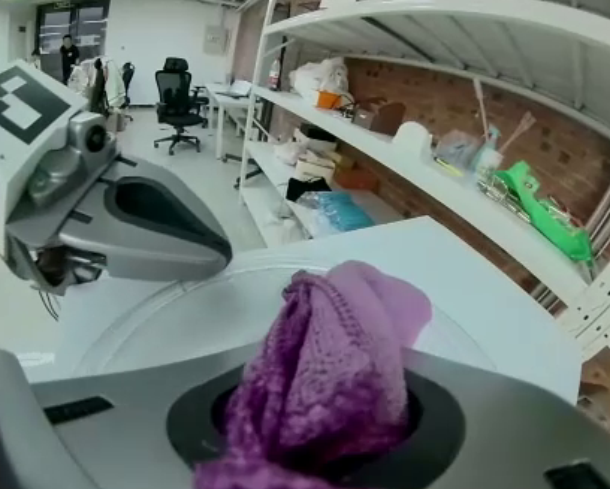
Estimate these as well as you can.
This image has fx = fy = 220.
Seen from the camera, which is farther off, the surface at (201, 62) or the surface at (192, 124)?
Options: the surface at (201, 62) | the surface at (192, 124)
the surface at (201, 62)
Which is closer to where the photo was taken from, the surface at (210, 319) or the surface at (220, 138)?
Options: the surface at (220, 138) | the surface at (210, 319)
the surface at (210, 319)
How far does the surface at (257, 30) lie from the point of view of this shot?
Options: 9 ft | 5 ft
9 ft
Farther one, the surface at (441, 190) or the surface at (142, 228)?
Options: the surface at (441, 190) | the surface at (142, 228)
the surface at (441, 190)
Q: distance between the surface at (201, 62) and the surface at (192, 124)?
Options: 10 ft | 3 ft | 6 ft
10 ft
